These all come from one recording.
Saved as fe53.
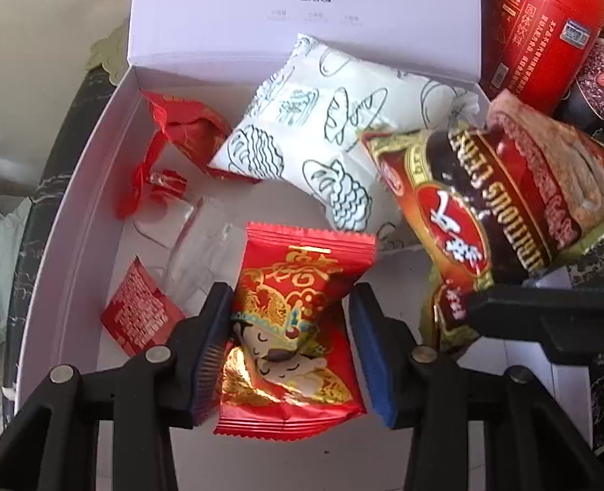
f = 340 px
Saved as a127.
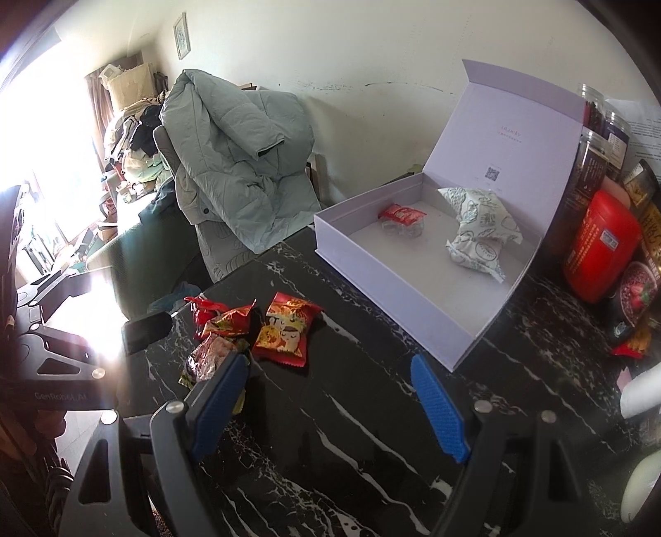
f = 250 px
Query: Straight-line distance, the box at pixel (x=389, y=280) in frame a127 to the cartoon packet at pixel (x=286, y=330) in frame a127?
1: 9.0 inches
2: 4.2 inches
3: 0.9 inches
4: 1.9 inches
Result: 2
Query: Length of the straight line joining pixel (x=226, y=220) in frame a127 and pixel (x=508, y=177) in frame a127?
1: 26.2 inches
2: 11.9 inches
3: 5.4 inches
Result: 1
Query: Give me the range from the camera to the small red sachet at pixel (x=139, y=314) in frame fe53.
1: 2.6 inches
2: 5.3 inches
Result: 2
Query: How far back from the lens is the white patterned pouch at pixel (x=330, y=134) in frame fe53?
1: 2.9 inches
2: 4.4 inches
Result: 2
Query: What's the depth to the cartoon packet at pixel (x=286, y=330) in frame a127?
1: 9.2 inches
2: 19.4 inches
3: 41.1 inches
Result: 1
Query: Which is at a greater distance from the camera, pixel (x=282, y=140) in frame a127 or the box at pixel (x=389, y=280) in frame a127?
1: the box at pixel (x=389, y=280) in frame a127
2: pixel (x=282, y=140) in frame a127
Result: 2
